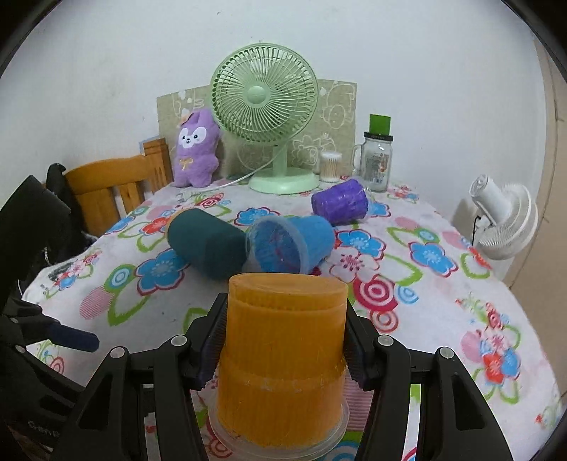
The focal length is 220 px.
camera-to-pixel (176,105) distance (cm) ... 51.3
viewer distance to pixel (140,177) (cm) ... 59.1
closest between pixel (407,88) and pixel (263,426) ... pixel (263,426)
distance from camera to pixel (184,352) (cm) ... 6.9
which nearer pixel (285,212) or pixel (200,268) ... pixel (200,268)
direct distance pixel (140,177)–pixel (407,88) (cm) ... 88.4
true distance pixel (176,105) to pixel (184,352) (cm) ... 70.1
